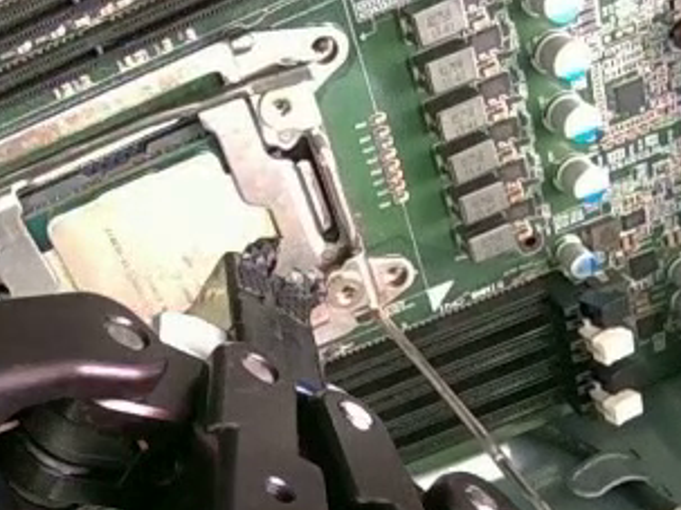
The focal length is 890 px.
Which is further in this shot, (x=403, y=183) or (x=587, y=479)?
(x=587, y=479)

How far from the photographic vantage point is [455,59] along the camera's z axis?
0.185m

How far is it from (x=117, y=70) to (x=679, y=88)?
12.0cm

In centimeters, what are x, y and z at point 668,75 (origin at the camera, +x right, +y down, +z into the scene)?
(6.8, -3.7, 20.8)

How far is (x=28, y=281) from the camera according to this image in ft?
0.591

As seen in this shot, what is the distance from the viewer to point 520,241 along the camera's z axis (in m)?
0.217

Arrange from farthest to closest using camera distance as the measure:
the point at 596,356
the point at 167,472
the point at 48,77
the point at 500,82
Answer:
1. the point at 596,356
2. the point at 500,82
3. the point at 48,77
4. the point at 167,472

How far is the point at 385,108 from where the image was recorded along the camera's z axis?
0.193 m

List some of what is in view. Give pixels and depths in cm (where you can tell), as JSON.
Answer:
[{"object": "cover", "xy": [248, 149], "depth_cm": 18.1}, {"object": "cpu", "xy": [140, 241], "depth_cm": 18.2}, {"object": "thin wire locking lever", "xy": [470, 407]}]

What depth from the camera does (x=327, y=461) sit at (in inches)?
4.70

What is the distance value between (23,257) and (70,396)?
8.3 cm

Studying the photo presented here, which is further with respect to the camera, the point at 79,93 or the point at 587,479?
the point at 587,479

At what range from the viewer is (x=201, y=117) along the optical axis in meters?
0.175

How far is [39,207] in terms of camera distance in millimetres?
176

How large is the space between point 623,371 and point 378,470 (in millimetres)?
118

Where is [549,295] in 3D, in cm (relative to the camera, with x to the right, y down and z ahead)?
(4.8, 1.0, 21.9)

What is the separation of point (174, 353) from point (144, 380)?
0.47 inches

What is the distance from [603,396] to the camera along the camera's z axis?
22.6 cm
